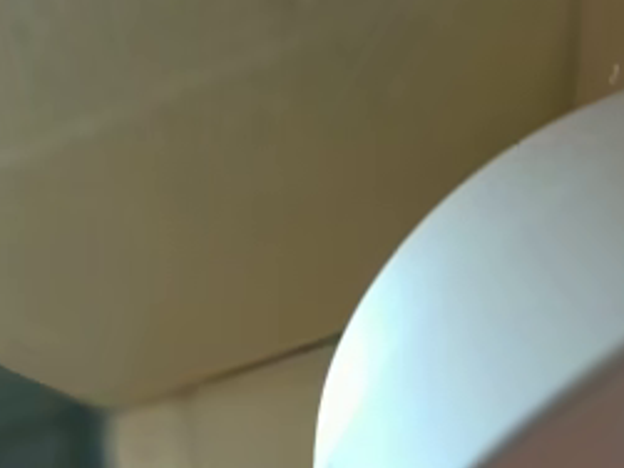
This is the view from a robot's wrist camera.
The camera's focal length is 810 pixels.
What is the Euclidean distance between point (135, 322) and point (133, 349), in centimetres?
Approx. 7.4 cm.

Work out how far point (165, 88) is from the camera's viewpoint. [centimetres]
Approx. 66.9 cm.

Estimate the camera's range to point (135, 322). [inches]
Approx. 39.0 in.

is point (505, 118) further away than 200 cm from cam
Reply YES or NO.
NO.

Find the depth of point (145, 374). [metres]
Approx. 1.129 m.

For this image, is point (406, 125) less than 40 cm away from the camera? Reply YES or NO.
NO.

